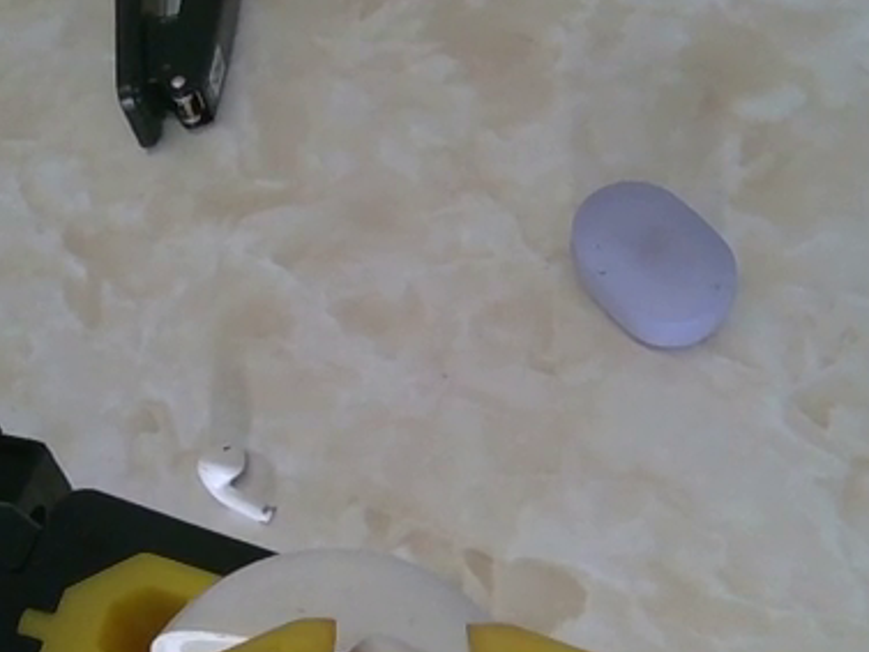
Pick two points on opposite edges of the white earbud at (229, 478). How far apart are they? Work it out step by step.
Real span ≈ 2.5 cm
Opposite edges: (216, 452), (248, 516)
Apparent span = √((248 − 216)² + (516 − 452)²) = 72 px
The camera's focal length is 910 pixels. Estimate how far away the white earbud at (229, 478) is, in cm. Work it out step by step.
Distance = focal length × real span ÷ apparent span = 910 × 2.5 ÷ 72 = 31.6 cm
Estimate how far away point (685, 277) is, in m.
0.286
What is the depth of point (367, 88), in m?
0.383
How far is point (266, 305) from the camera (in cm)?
34.5
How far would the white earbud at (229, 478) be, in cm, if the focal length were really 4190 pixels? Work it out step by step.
Distance = focal length × real span ÷ apparent span = 4190 × 2.5 ÷ 72 = 145.5 cm
